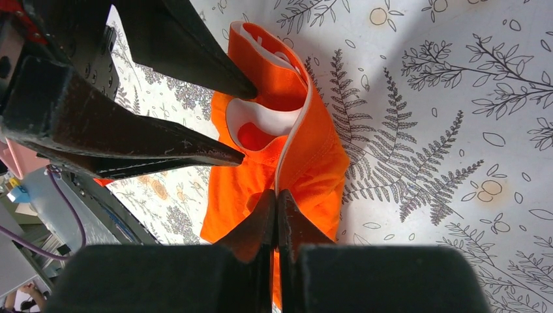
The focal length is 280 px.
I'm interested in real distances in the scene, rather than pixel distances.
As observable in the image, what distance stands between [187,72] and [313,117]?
3.16 inches

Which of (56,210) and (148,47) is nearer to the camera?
(148,47)

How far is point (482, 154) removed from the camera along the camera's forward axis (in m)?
0.14

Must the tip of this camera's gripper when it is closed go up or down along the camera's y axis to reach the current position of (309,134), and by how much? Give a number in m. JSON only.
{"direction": "up", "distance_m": 0.032}

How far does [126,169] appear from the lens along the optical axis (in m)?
0.15

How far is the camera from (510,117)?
5.10 inches

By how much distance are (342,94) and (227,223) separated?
6.31 inches

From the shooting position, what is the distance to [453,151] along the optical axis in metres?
0.15

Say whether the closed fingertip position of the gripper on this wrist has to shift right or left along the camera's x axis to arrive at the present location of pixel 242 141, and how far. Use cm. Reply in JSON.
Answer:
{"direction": "left", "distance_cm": 2.3}

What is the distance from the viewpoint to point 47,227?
0.88 m

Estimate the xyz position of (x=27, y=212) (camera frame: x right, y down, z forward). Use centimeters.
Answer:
(-78.6, 16.4, 87.2)

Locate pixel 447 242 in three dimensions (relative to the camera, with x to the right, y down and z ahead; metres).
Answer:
(0.103, 0.051, 0.172)

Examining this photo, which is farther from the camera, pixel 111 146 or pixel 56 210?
pixel 56 210

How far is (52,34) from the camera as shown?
0.283 ft

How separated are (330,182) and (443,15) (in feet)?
0.33

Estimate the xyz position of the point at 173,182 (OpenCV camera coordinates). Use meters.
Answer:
(-0.123, 0.027, 0.327)

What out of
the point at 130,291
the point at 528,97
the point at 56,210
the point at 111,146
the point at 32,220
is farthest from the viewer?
the point at 32,220

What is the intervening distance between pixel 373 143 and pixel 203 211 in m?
0.21

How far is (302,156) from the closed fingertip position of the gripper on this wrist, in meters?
0.02

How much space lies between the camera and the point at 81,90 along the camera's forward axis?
0.264 feet

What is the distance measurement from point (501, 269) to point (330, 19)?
17.2 centimetres

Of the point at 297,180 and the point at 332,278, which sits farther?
the point at 297,180

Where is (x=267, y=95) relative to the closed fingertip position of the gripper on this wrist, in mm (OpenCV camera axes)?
(-6, -58, 27)

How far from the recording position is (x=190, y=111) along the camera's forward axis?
25.5cm

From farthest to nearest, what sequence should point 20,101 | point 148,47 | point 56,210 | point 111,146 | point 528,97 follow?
point 56,210 → point 148,47 → point 528,97 → point 111,146 → point 20,101

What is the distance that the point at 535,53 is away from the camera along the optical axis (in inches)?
4.57

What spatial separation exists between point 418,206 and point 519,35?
0.325 feet
